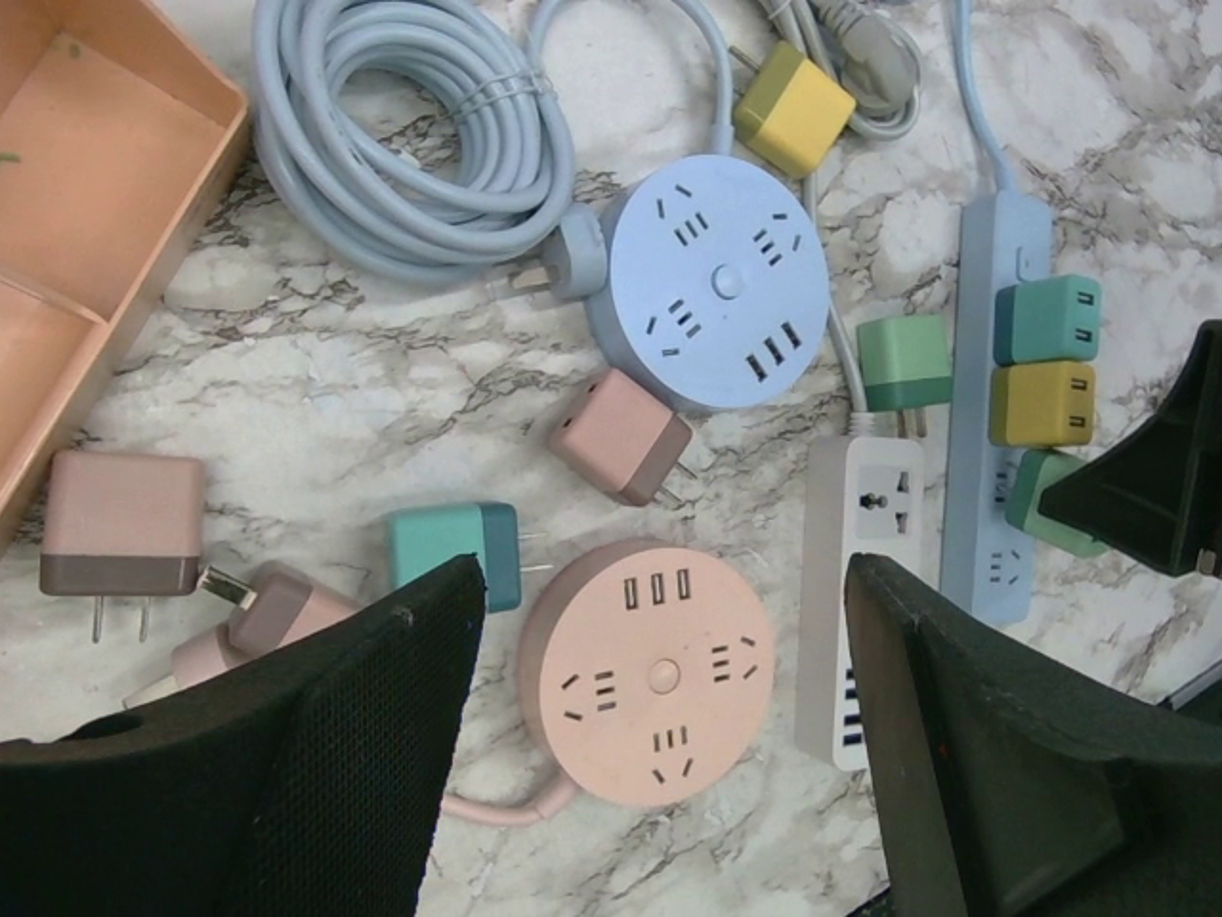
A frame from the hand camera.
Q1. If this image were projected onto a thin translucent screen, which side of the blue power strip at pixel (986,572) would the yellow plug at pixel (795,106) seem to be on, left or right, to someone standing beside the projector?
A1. left

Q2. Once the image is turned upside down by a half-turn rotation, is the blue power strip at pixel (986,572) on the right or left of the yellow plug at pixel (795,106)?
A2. left

